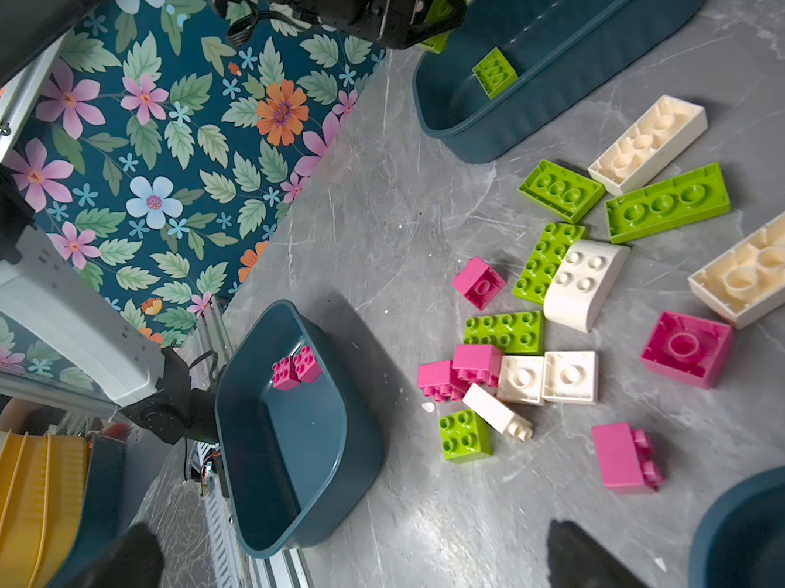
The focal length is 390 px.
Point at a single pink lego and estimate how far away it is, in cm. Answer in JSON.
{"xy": [625, 458], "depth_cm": 21.3}
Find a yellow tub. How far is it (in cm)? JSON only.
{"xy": [16, 526], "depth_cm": 62.2}
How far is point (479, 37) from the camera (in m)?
0.437
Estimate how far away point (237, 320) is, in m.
0.695
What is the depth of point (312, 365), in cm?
46.5
